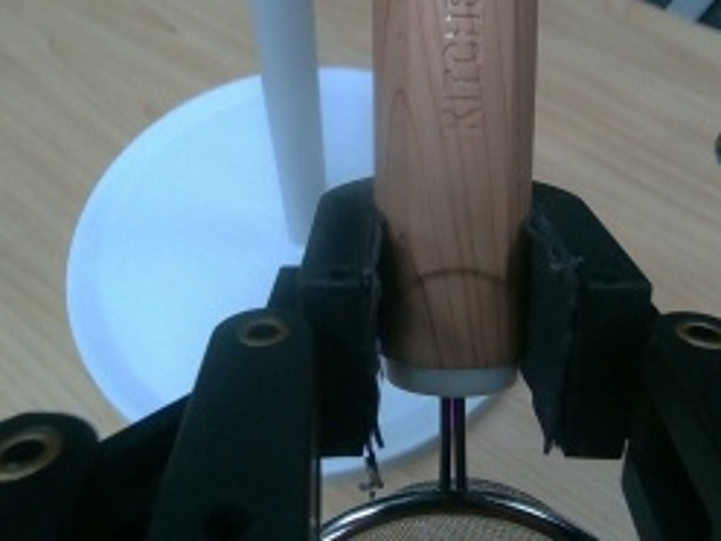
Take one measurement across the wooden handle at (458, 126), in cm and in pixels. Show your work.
Physical span ≈ 2.3 cm
Edges: (376, 126), (530, 126)
Apparent span = 530 - 376 = 154 px
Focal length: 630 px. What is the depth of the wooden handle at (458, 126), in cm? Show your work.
Distance = focal length * physical span / apparent span = 630 * 2.3 / 154 = 9.4 cm
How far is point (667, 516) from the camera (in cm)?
6.7
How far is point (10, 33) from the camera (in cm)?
38.5
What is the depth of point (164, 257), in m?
0.274
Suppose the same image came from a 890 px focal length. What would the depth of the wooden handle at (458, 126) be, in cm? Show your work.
Distance = focal length * physical span / apparent span = 890 * 2.3 / 154 = 13.3 cm
